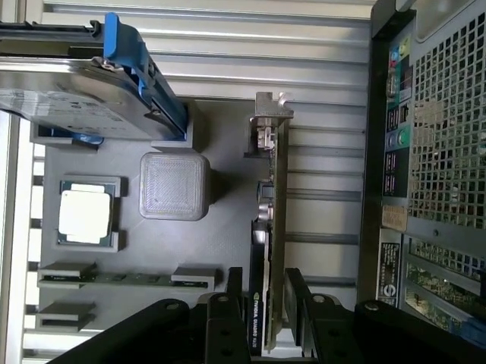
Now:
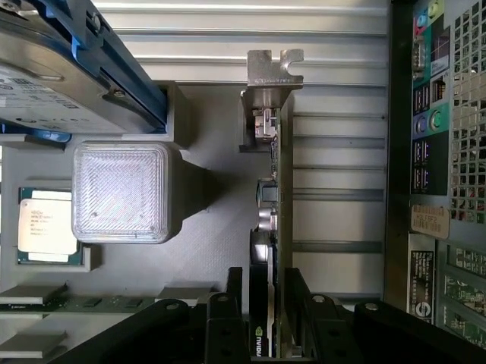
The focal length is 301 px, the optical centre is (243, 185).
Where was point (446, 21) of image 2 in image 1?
[410, 61]
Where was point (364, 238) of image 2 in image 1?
[344, 231]
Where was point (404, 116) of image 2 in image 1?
[379, 132]
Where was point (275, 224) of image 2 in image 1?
[271, 215]
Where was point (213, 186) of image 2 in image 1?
[220, 184]
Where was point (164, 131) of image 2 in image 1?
[183, 139]
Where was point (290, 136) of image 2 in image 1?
[285, 145]
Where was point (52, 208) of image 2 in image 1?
[88, 199]
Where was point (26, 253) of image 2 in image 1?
[65, 235]
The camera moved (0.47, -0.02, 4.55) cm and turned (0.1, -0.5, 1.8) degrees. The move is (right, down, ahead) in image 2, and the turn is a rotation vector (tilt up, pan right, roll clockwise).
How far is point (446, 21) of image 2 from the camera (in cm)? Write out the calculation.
In image 1: (410, 61)
Lens distortion: small
Without the rotation = (410, 61) rotated by (-0.1, 0.5, -1.8) degrees = (409, 56)
Shift in x = 409 − 446 = -37 px
Pixels from centre = 409 − 243 = 166 px
Depth = (focal length × move right − pixels from centre × move ahead) ÷ shift = (301 × 0.47 − 166 × 4.55) ÷ (-37) = (141.47 − 755.3) ÷ (-37) = -613.83 ÷ (-37) = 16.6 cm
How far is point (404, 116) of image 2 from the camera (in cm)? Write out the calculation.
In image 1: (379, 132)
Lens distortion: small
Without the rotation = (379, 132) rotated by (-0.1, 0.5, -1.8) degrees = (380, 128)
Shift in x = 380 − 404 = -24 px
Pixels from centre = 380 − 243 = 137 px
Depth = (focal length × move right − pixels from centre × move ahead) ÷ shift = (301 × 0.47 − 137 × 4.55) ÷ (-24) = (141.47 − 623.35) ÷ (-24) = -481.88 ÷ (-24) = 20.1 cm
